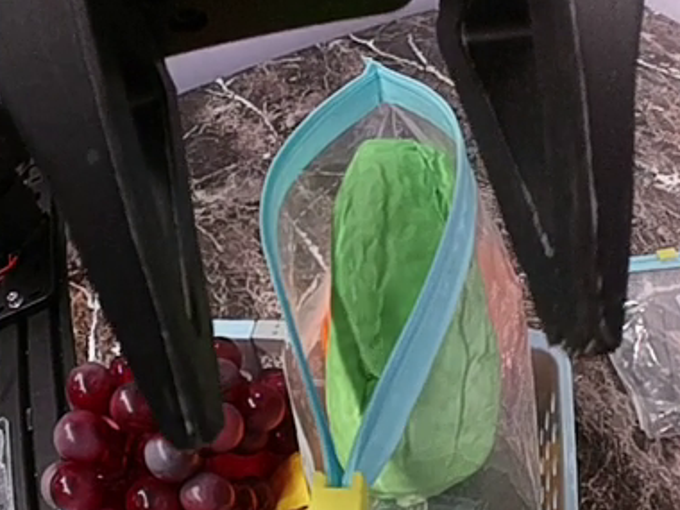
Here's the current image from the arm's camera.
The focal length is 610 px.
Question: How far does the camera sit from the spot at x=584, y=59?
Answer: 64 mm.

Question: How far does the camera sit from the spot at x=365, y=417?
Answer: 93 mm.

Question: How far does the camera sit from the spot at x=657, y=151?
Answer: 458 mm.

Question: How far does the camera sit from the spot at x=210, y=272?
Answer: 441 mm.

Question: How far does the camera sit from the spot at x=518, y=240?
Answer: 93 mm.

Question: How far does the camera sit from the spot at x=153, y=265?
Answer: 67 mm.

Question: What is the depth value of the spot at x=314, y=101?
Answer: 589 mm.

